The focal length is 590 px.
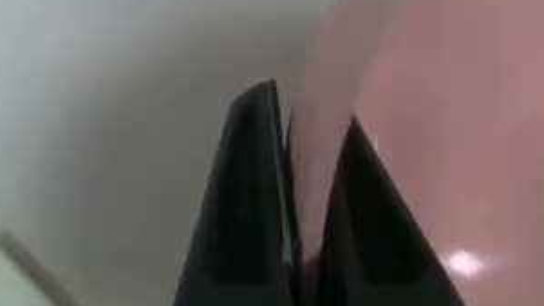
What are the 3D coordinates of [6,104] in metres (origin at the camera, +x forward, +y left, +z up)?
(0.169, 0.078, 0.014)

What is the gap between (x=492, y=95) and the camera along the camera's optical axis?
140mm

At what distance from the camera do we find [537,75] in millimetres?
140

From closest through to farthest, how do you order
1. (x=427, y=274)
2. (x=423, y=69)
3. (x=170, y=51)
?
(x=427, y=274)
(x=423, y=69)
(x=170, y=51)

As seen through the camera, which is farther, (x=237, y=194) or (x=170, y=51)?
(x=170, y=51)

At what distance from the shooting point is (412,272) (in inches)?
2.98

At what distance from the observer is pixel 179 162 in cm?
17.7

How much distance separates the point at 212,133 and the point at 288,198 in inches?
3.77

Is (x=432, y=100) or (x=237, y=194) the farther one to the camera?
(x=432, y=100)

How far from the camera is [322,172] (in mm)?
80

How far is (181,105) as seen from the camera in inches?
7.08

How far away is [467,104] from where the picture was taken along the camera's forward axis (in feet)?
0.453

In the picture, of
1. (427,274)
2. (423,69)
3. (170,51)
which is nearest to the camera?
(427,274)

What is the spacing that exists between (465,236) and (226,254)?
8.8 centimetres

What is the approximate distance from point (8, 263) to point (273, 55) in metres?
0.099

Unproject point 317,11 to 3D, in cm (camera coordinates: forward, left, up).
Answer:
(19.4, -1.5, 4.7)

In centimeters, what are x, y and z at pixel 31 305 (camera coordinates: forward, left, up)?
(15.4, 6.4, -4.0)

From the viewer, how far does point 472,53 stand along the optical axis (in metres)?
0.132

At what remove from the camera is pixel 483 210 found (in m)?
0.148

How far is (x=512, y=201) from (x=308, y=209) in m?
0.088

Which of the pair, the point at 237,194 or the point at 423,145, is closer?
the point at 237,194

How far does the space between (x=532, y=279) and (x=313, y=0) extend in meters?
0.106

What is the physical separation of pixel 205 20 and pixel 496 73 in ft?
0.298
